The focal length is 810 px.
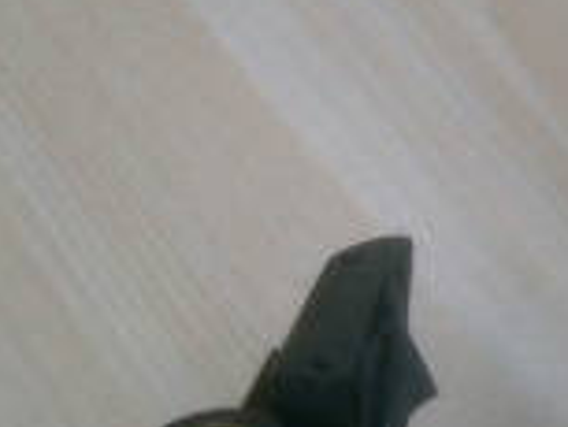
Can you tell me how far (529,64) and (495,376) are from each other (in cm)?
7.1

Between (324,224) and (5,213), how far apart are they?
2.42 inches

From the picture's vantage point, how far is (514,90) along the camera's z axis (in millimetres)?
169

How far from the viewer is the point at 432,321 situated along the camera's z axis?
148 millimetres

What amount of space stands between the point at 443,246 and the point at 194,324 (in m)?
0.05

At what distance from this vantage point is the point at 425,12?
183mm

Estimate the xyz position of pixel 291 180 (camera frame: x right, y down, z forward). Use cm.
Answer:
(0.2, -0.7, 16.7)

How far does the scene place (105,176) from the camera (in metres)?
0.17

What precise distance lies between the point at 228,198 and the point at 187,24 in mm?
46

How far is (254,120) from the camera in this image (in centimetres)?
17.5

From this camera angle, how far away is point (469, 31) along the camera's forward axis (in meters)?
0.18

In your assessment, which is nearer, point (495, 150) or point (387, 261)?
point (387, 261)

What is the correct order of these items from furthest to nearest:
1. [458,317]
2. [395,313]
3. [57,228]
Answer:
1. [57,228]
2. [458,317]
3. [395,313]

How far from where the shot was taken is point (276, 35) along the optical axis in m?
0.18

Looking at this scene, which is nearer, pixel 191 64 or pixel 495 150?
pixel 495 150

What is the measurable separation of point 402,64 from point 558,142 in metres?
0.04

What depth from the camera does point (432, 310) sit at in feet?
0.49

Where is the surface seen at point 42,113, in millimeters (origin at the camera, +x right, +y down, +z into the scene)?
(-48, -20, 183)

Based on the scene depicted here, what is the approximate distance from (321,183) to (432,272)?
0.097 feet

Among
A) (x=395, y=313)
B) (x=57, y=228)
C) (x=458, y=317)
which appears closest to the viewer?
(x=395, y=313)

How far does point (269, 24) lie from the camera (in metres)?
0.19

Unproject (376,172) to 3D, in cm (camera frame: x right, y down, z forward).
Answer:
(1.9, -0.8, 16.5)

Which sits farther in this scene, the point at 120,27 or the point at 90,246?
the point at 120,27
